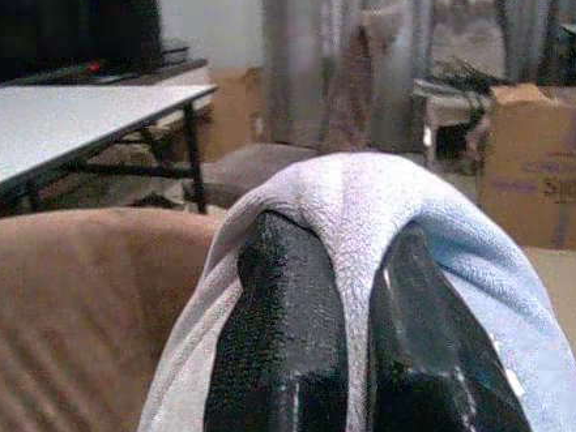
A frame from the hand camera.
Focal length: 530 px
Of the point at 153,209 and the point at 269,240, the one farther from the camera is the point at 153,209.
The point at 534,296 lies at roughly 11.3 cm from the camera.
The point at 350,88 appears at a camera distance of 125.6 cm.
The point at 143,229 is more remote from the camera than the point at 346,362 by 59.5 cm.
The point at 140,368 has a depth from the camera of 61.3 cm.
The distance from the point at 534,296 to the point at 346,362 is 6.6 cm.
